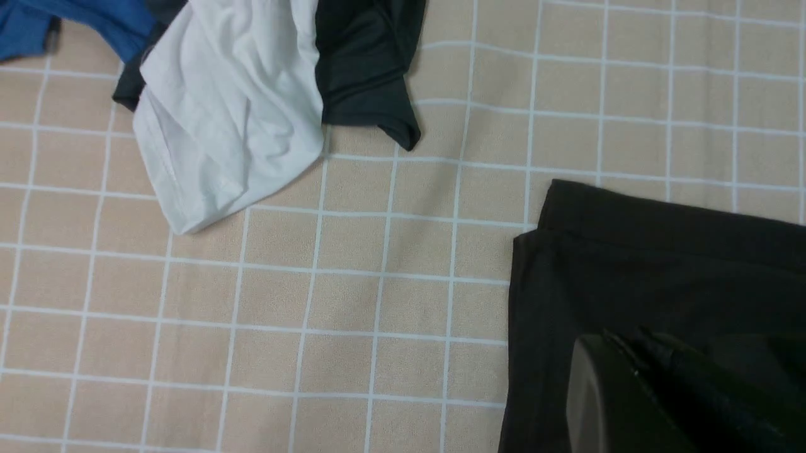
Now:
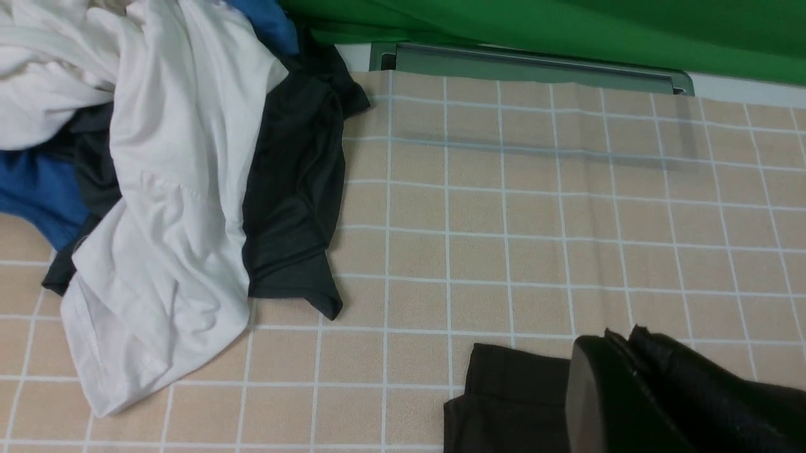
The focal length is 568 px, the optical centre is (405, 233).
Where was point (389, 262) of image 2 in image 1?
[470, 89]
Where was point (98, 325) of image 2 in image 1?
[172, 143]
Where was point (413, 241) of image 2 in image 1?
[497, 67]
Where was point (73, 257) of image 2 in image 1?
[141, 68]
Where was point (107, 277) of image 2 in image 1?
[177, 92]
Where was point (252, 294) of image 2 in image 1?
[326, 121]
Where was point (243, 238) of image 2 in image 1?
[316, 55]
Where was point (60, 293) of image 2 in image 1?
[131, 108]
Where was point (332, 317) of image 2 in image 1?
[409, 147]
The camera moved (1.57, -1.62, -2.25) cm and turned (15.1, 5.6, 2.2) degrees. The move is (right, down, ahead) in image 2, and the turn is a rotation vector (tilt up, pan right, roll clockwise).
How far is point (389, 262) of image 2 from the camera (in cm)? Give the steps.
Same point in image 1: (470, 89)
Lens distortion: small
With the camera's turn undone = (470, 89) rotated by (-15.1, -5.6, -2.2) degrees = (410, 241)
Parallax in x = 410 − 389 = 21 px
Pixels from centre = 410 − 405 = 5 px
Depth = (focal length × move right − pixels from centre × move ahead) ÷ parallax = (568 × 1.57 − 5 × (-2.25)) ÷ 21 = (891.76 − (-11.25)) ÷ 21 = 903.01 ÷ 21 = 43.0 cm
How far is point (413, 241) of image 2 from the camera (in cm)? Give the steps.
Same point in image 1: (497, 67)
Lens distortion: small
With the camera's turn undone = (497, 67) rotated by (-15.1, -5.6, -2.2) degrees = (435, 220)
Parallax in x = 435 − 413 = 22 px
Pixels from centre = 435 − 405 = 30 px
Depth = (focal length × move right − pixels from centre × move ahead) ÷ parallax = (568 × 1.57 − 30 × (-2.25)) ÷ 22 = (891.76 − (-67.5)) ÷ 22 = 959.26 ÷ 22 = 43.6 cm
